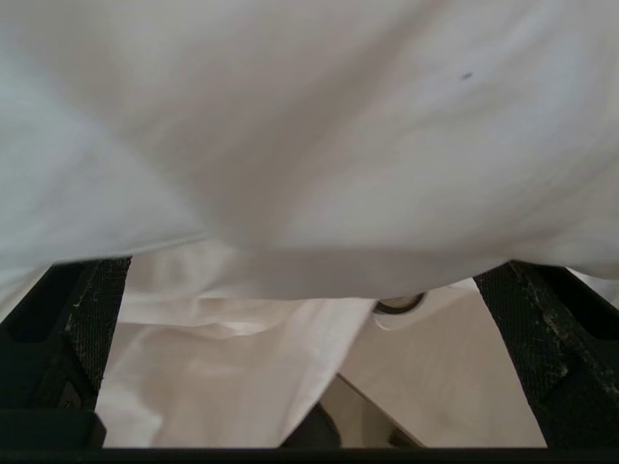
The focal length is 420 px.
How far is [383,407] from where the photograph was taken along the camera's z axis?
30.8 centimetres

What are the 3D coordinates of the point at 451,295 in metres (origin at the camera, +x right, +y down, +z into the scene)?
(0.111, 0.050, 0.337)

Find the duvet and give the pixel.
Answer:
(269, 128)

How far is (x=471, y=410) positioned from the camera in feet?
1.10

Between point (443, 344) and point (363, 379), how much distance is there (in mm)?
74

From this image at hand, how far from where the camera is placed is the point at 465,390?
1.099ft

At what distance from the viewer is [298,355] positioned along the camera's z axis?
27.1 centimetres

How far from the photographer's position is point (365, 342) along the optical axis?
0.31m

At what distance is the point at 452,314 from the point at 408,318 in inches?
1.67

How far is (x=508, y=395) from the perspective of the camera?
347 mm

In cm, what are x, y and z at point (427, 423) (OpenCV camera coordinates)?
(8.8, 14.4, 32.0)

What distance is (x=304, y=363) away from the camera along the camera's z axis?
272 millimetres

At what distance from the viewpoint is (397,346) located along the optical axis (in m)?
0.32
